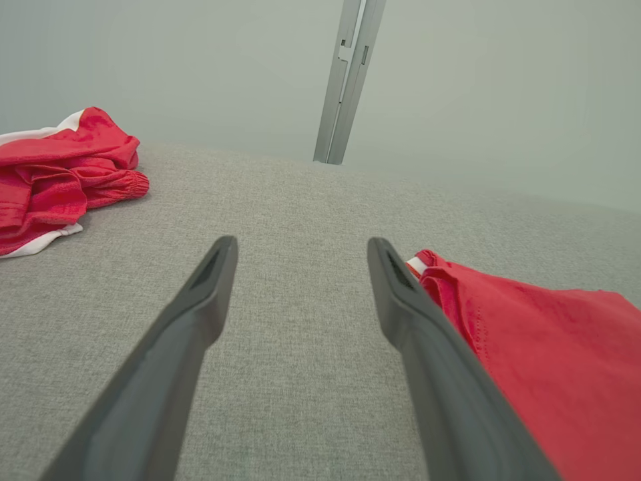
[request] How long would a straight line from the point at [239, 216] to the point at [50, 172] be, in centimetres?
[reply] 16 cm
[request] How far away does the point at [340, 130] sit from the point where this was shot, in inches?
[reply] 29 in
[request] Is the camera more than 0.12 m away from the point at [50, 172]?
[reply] Yes
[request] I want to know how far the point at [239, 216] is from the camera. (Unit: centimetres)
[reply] 31 cm
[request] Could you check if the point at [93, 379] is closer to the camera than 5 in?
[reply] No
